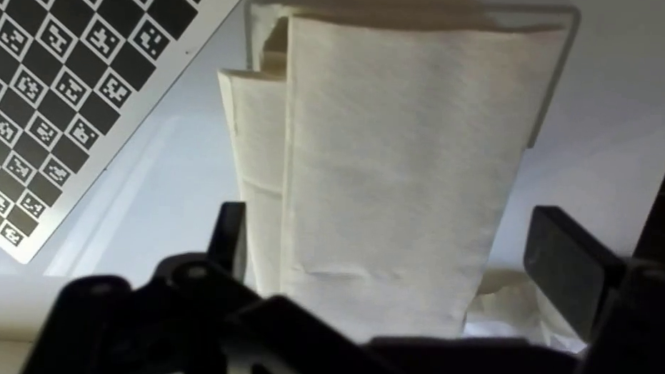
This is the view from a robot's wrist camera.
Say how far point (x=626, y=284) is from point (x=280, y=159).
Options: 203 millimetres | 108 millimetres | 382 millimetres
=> 108 millimetres
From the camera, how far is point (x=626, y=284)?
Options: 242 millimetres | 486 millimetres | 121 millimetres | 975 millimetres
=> 121 millimetres
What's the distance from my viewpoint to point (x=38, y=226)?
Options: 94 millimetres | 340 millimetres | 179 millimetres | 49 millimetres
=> 340 millimetres
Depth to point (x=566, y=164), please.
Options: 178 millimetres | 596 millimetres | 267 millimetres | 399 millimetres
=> 399 millimetres
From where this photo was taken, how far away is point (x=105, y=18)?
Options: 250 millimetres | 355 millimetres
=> 250 millimetres
